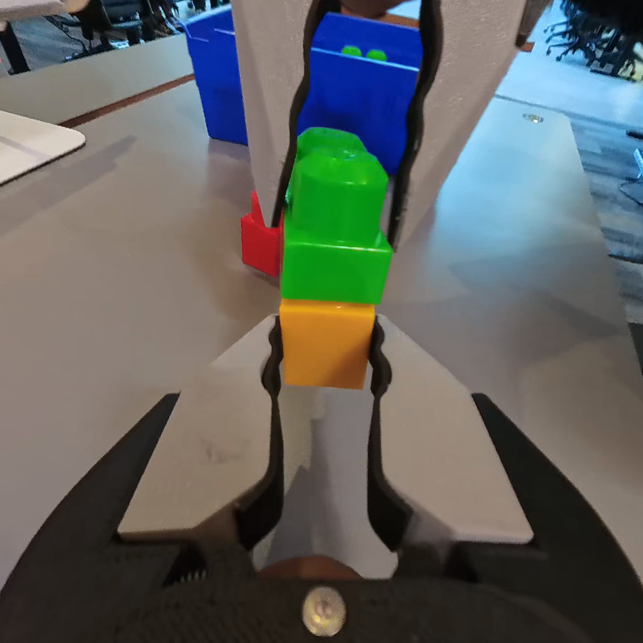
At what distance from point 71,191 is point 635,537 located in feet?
1.551

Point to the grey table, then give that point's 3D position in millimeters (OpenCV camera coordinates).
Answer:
[78, 341], at (-147, 14, 228)

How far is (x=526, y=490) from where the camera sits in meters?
0.067

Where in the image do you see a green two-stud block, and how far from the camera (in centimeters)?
(336, 245), 10.8 centimeters

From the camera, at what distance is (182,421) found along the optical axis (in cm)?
8.4

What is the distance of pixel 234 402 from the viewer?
0.295 feet

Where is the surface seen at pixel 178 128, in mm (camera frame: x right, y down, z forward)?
(-170, -228, 469)

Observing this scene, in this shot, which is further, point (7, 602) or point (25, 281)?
point (25, 281)

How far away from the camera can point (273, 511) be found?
7.3 centimetres

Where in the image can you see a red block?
(259, 241)

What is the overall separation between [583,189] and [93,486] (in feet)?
1.883

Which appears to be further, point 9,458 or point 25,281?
point 25,281

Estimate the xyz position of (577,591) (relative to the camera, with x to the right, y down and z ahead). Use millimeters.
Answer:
(38, 41, 51)

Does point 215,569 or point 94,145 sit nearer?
point 215,569

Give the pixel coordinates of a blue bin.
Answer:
(360,102)

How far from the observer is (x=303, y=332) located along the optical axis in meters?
0.126

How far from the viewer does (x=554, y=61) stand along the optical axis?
5022 mm

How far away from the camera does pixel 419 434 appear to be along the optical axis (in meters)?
0.080

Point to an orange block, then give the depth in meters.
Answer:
[324, 343], 0.128 meters

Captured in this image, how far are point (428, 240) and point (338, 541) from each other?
0.275 m

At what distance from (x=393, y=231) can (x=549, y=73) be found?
232.03 inches

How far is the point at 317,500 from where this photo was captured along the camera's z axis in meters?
0.173
